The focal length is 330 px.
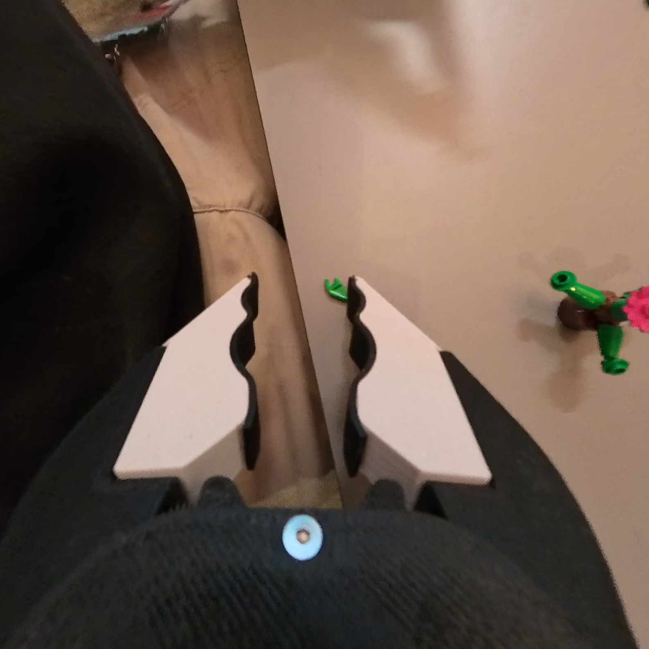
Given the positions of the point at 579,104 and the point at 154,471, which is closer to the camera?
the point at 154,471

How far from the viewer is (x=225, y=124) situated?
20.6 cm

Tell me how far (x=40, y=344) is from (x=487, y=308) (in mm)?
187

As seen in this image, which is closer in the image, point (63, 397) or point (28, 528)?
point (28, 528)

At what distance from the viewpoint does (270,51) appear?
0.521 ft

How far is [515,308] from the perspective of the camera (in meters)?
0.149

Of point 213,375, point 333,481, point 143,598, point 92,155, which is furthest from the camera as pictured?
point 333,481

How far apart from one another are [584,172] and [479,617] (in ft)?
0.550

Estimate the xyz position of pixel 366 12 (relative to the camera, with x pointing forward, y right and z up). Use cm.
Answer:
(15.3, 1.9, 15.1)

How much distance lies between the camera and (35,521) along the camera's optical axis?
0.054 m

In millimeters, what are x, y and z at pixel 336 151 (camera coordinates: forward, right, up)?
(157, 5, 85)

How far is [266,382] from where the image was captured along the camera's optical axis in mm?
191

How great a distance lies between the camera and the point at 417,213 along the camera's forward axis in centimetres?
15.3

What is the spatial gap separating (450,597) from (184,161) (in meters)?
0.235

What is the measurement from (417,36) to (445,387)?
0.541ft

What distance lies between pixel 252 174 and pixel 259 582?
0.695ft

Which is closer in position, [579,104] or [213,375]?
[213,375]

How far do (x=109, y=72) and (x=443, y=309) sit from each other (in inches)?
7.57

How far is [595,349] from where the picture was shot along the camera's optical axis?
0.478ft

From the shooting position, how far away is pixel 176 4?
21.8 centimetres

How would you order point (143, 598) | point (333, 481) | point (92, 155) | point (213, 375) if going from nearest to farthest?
1. point (143, 598)
2. point (213, 375)
3. point (92, 155)
4. point (333, 481)

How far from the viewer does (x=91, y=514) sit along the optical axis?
0.055m

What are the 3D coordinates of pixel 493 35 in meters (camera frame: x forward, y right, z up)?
(0.146, 0.075, 0.130)
